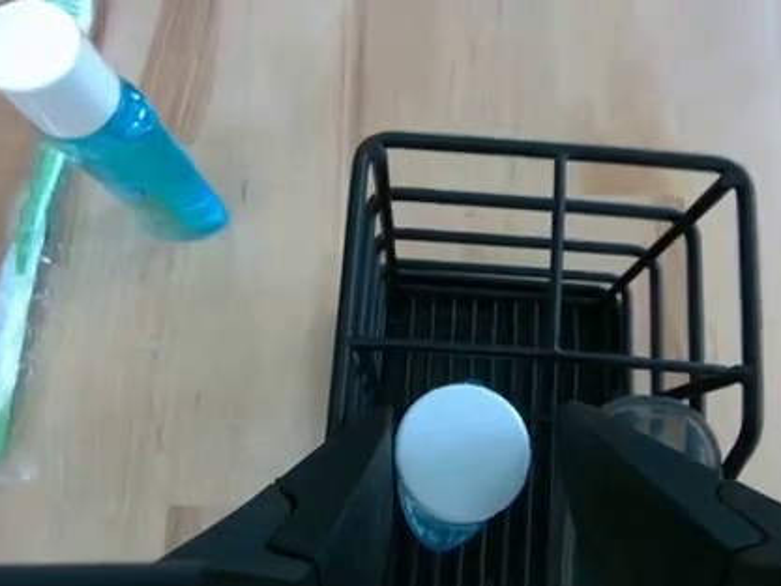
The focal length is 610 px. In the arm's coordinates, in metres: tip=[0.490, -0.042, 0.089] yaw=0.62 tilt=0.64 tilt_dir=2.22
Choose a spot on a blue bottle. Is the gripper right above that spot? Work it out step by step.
Blue bottle: at (463, 461)
Spot straight below the gripper: (490, 434)
Error right in the image ≈ -0.005 m
Error up in the image ≈ -0.006 m
Image right, in the arm's axes = (cos(yaw), sin(yaw)) = (cos(0.62), sin(0.62)) = (0.814, 0.581)
Image up, in the arm's axes = (-sin(yaw), cos(yaw)) = (-0.581, 0.814)
Move = error right · image right + error up · image up = -0.005 · (0.814, 0.581) + (-0.006) · (-0.581, 0.814) = (-0.001, -0.008) m
New position = tip + move = (0.490, -0.042) + (-0.001, -0.008) = (0.489, -0.050) m
Distance to move = √((-0.001)² + (-0.008)²) = 0.008 m
Lined up (within 0.02 m)? 0.008 < 0.02, so yes
